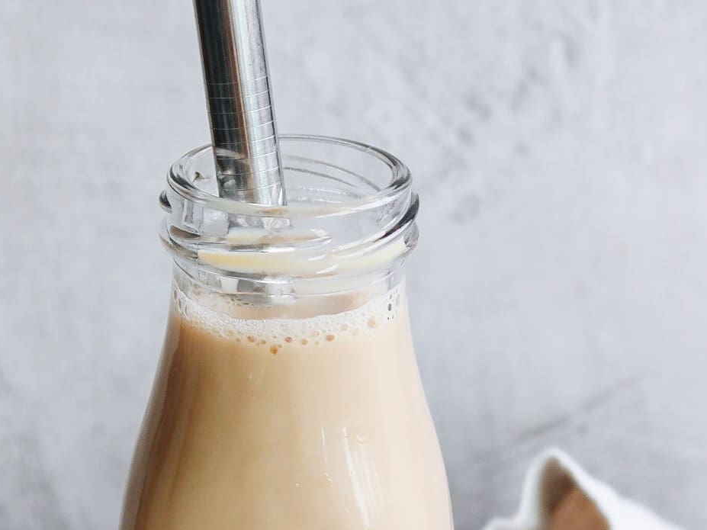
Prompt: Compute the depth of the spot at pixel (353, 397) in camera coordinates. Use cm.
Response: About 36.4 cm.

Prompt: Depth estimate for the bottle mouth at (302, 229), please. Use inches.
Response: About 14.2 in.

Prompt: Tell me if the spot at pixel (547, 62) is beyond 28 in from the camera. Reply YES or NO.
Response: NO.

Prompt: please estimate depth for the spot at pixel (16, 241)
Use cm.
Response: About 53.1 cm.

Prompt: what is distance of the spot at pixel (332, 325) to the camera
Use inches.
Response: About 14.3 in.

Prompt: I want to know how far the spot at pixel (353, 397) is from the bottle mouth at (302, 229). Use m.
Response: About 0.030 m.

